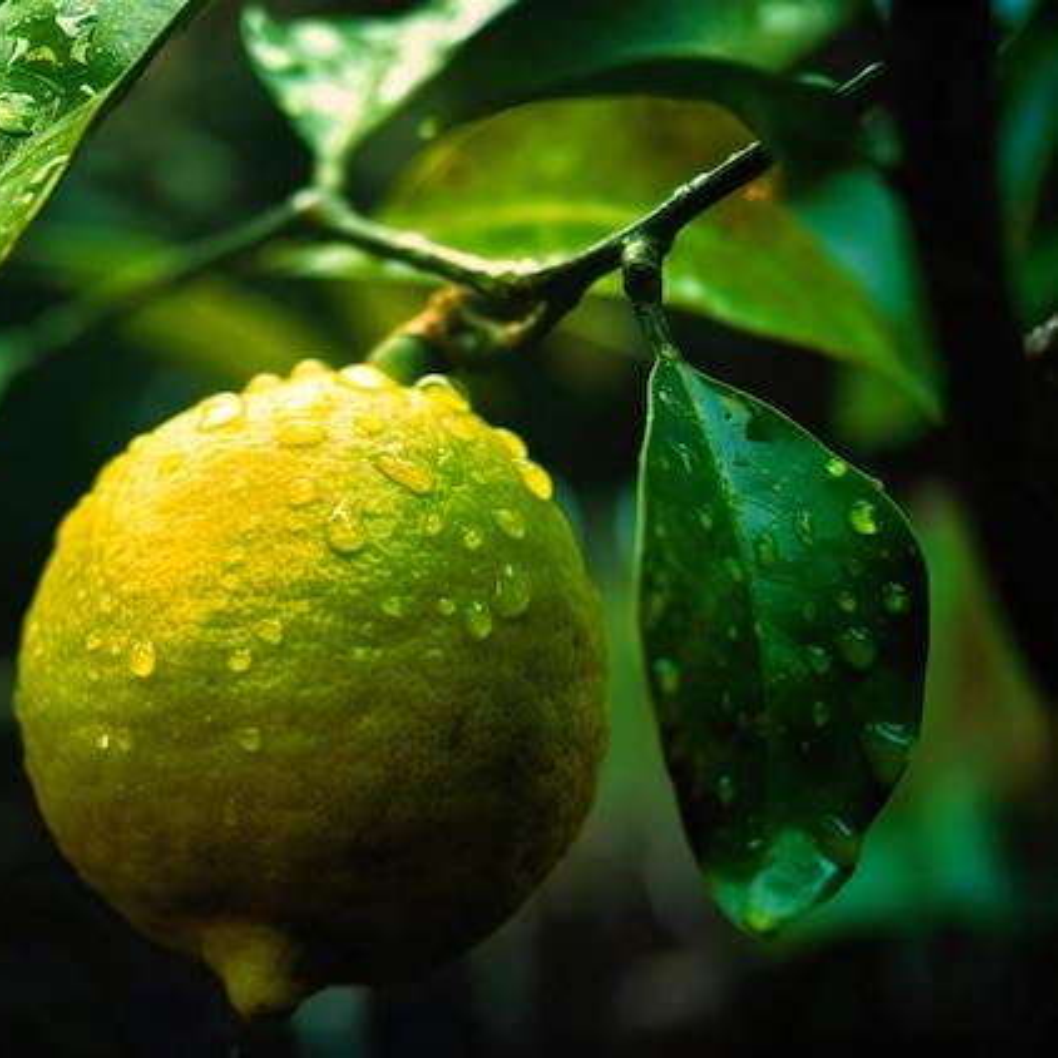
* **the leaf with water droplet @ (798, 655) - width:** 31 mm.
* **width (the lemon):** 70 mm.
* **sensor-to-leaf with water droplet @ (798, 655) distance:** 235 mm.
